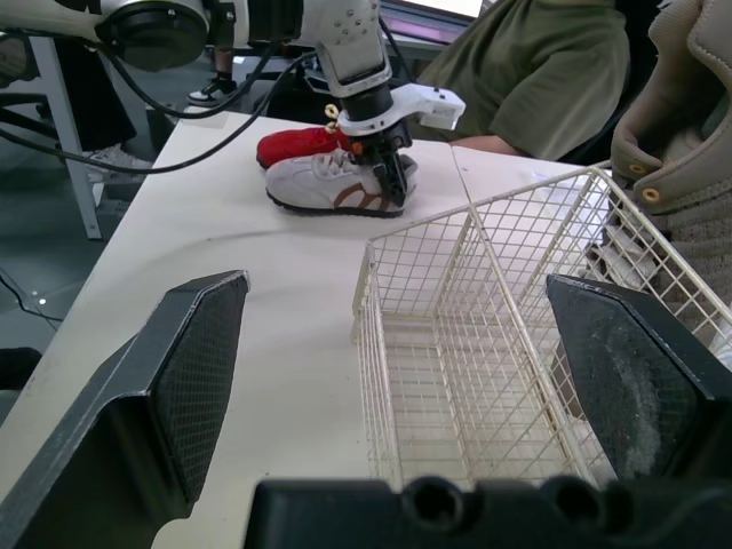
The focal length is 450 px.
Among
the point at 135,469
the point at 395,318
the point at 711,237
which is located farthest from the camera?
the point at 395,318

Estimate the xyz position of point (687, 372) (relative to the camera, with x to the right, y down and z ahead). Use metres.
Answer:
(0.045, 0.013, 0.061)

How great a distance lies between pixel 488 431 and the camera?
0.317m

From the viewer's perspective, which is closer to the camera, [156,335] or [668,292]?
[156,335]

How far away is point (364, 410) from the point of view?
31.8 cm

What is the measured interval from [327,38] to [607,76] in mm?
650

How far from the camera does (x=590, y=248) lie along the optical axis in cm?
29.1

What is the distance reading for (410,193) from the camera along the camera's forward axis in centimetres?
47.8

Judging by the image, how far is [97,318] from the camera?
343 millimetres

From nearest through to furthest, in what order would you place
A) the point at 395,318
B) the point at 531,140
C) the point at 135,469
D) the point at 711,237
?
the point at 135,469 < the point at 711,237 < the point at 395,318 < the point at 531,140

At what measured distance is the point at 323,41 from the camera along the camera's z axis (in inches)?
13.77

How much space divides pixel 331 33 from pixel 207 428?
1.134 ft

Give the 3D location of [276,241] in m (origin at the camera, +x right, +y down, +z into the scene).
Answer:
(-0.088, -0.033, 0.439)

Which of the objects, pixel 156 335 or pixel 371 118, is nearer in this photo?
pixel 156 335

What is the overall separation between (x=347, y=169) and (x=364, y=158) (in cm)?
2.2

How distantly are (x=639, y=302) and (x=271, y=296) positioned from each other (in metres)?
0.338

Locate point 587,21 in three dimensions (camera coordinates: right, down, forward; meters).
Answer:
(0.394, -0.453, 0.782)

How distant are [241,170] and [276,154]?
2.12 inches

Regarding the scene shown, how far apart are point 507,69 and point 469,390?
0.732 meters

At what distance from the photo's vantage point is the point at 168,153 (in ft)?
1.702

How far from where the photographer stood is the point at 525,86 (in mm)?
815

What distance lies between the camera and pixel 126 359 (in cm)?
6.3

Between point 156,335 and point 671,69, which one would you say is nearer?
point 156,335
